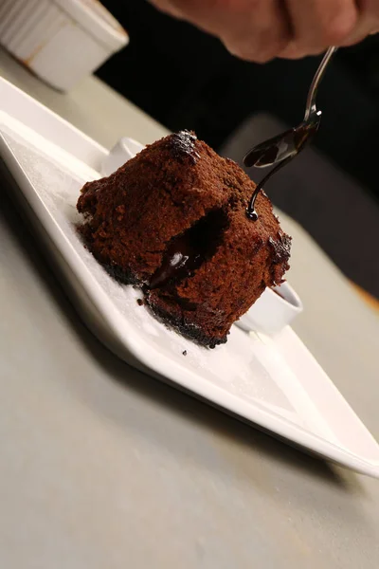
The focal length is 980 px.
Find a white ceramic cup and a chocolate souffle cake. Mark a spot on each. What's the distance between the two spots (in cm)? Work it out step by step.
White ceramic cup: pixel (272, 310), depth ≈ 42.8 cm
Chocolate souffle cake: pixel (186, 235), depth ≈ 35.6 cm
Difference in the image plane ≈ 4.7 cm
Depth difference = 42.8 - 35.6 = 7.2 cm
Straight-line distance = √(difference in the image plane² + depth difference²) = √(4.7² + 7.2²) = 8.6 cm
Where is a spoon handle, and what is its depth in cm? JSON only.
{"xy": [317, 82], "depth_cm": 33.6}
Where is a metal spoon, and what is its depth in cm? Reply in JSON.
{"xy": [287, 138], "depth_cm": 35.1}
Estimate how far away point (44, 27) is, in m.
0.541
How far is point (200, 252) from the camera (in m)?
0.360
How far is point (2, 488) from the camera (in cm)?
25.3
